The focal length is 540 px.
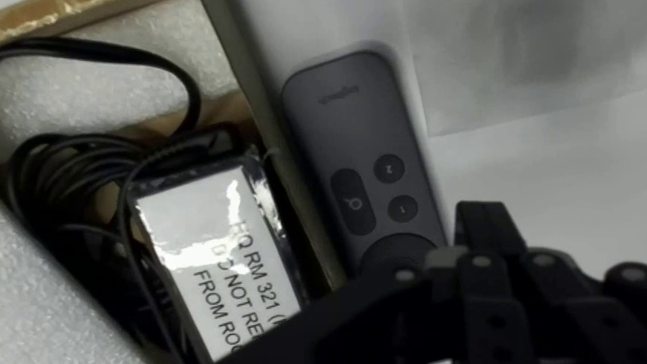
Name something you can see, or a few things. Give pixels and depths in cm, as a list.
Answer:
- remote (368, 145): 22.2 cm

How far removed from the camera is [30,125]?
21.5cm

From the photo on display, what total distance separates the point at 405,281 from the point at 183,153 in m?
0.11

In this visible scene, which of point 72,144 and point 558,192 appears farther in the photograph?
point 558,192

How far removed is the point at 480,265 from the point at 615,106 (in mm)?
137

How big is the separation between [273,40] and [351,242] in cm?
9.1

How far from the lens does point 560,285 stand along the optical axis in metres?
0.11

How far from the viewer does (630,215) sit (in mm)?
236

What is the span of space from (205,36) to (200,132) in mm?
37

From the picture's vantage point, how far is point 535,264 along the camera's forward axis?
0.12 metres

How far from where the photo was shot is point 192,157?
19.4 centimetres

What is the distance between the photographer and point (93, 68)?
206 millimetres

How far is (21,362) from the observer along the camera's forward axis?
0.21 meters

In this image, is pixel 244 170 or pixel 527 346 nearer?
pixel 527 346

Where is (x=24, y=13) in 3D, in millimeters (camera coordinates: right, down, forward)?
(-87, -50, 169)

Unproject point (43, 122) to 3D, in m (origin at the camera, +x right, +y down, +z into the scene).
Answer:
(-0.103, -0.022, 0.214)

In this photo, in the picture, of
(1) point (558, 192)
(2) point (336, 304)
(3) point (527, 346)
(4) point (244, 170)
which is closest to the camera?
(3) point (527, 346)

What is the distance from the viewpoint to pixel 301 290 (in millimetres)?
199
